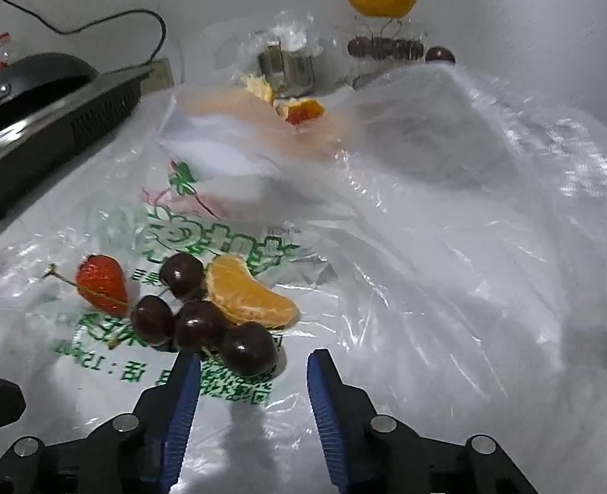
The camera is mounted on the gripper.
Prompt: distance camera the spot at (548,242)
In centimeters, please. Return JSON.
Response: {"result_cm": 22.3}

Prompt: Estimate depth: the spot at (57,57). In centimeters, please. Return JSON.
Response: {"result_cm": 42.8}

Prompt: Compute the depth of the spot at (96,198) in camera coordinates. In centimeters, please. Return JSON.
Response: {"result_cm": 19.2}

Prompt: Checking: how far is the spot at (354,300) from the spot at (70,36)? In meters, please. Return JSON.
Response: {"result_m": 0.812}

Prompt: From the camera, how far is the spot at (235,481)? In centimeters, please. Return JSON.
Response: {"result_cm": 11.8}

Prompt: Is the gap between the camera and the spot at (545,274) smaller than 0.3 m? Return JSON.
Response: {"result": true}

